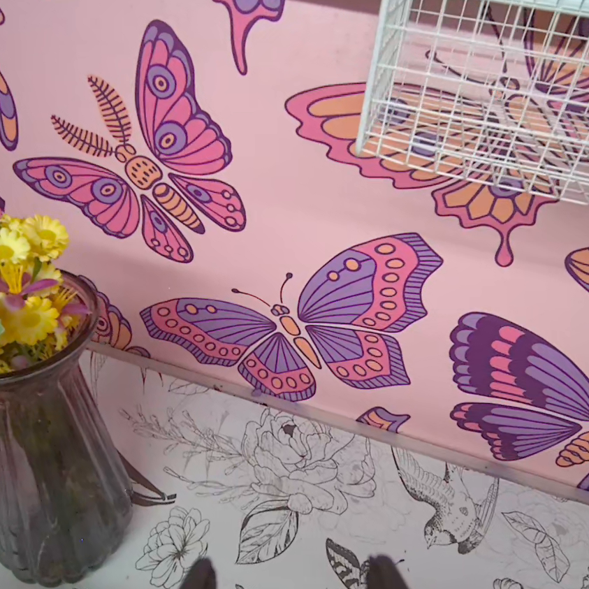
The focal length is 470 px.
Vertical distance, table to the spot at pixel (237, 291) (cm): 10.6
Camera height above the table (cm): 39.2
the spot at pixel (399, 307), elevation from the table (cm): 13.6
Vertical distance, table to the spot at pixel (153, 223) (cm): 15.6
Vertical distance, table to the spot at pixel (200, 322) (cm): 5.3
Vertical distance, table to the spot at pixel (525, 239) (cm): 22.6
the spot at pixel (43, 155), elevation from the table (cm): 19.8
